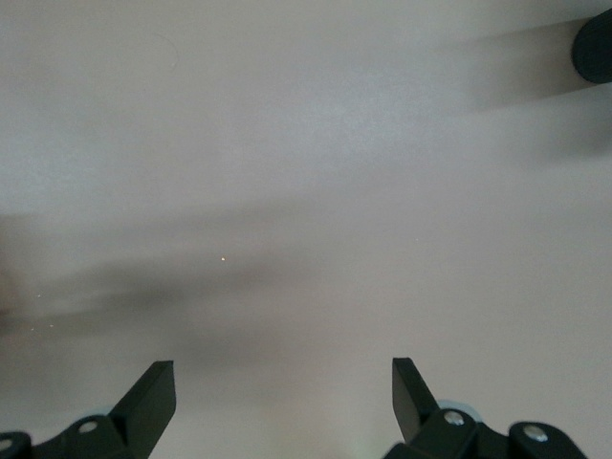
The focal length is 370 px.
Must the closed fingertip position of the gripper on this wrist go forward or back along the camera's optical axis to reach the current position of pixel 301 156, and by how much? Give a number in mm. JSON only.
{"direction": "forward", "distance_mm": 402}

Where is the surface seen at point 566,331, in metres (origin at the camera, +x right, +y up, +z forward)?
(0.436, -0.170, 0.619)

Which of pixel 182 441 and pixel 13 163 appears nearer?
pixel 13 163

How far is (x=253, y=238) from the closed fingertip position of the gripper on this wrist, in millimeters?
433

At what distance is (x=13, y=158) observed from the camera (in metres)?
0.56

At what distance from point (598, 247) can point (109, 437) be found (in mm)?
719

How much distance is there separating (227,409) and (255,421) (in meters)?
0.05

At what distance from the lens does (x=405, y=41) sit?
53.7 cm

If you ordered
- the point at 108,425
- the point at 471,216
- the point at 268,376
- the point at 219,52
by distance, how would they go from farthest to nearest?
1. the point at 268,376
2. the point at 471,216
3. the point at 219,52
4. the point at 108,425

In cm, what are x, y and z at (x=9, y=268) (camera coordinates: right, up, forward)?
(-48.4, -6.0, 59.3)

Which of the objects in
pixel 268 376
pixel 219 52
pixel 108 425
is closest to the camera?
pixel 108 425

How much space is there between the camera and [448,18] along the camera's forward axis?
1.743 ft

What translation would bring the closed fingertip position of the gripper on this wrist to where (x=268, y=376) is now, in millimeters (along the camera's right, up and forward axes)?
(-58, -189, 467)

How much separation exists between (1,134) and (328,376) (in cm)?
64.1

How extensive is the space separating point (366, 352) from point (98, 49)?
62.8 centimetres

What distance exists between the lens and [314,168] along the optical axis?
56.9 centimetres

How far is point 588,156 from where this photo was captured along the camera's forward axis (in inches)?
22.32

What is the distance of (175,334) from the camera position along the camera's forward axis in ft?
2.02

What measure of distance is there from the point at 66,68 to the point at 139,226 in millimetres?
252

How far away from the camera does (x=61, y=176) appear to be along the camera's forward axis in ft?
1.86

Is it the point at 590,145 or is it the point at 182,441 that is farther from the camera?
the point at 182,441

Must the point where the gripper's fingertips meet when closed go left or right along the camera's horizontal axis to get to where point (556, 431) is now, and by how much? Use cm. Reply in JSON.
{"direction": "right", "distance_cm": 7.6}

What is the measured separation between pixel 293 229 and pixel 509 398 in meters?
0.48

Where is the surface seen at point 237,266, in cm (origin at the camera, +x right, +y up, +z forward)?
(-11.4, -5.7, 59.6)

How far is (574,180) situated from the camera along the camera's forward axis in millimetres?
573

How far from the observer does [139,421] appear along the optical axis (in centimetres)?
11.9

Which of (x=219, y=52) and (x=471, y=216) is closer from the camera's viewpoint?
(x=219, y=52)
